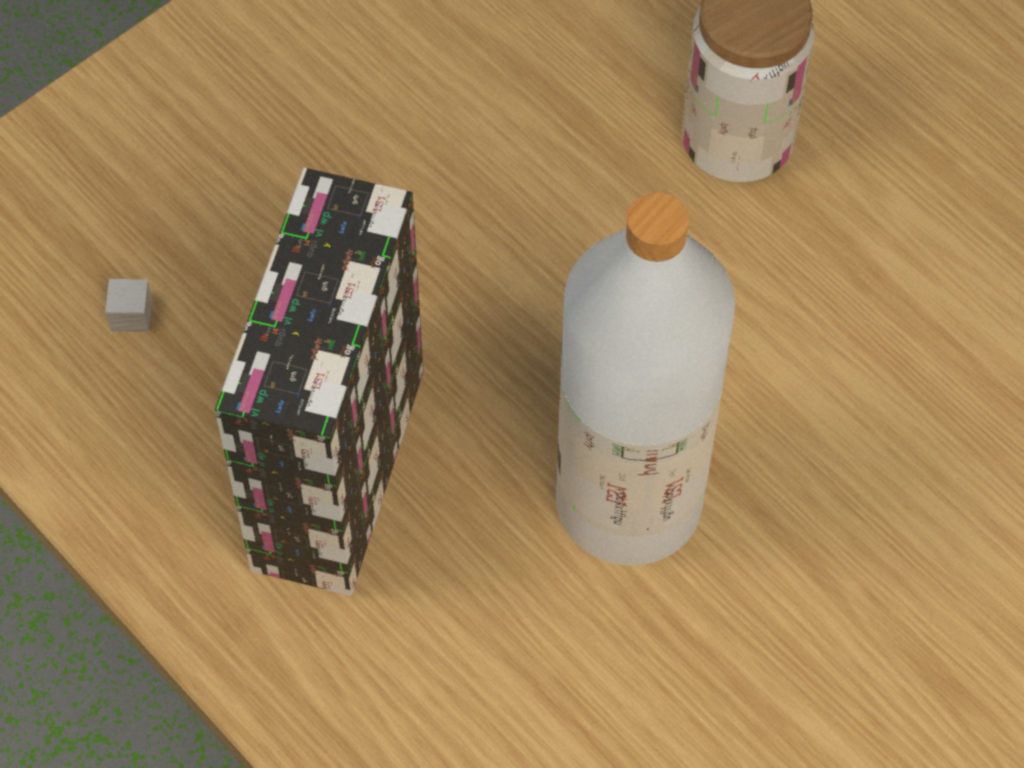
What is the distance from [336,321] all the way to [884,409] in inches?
15.11

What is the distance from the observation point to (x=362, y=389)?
1312 millimetres

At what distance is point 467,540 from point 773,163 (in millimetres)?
320

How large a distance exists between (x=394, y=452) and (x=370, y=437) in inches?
3.69

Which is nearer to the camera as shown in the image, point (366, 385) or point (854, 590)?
point (366, 385)

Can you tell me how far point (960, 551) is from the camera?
1.445 metres

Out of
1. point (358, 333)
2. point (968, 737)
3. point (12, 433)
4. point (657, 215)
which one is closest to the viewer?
point (657, 215)

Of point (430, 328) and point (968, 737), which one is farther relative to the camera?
point (430, 328)

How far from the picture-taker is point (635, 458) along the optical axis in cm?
131.8

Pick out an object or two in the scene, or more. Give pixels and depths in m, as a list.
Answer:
- block (129,305): 1.497 m
- bottle (641,385): 1.246 m

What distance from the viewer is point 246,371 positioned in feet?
4.163

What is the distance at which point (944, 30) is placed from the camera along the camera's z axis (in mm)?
1628

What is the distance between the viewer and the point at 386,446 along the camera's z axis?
1.430 metres

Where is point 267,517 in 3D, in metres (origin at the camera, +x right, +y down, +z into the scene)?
(-0.136, 0.074, 1.362)

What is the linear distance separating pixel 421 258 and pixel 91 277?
8.16 inches

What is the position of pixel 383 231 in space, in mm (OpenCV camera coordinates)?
(-69, -82, 1310)

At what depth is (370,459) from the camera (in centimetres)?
138.6

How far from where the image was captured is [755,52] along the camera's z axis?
1.450 m
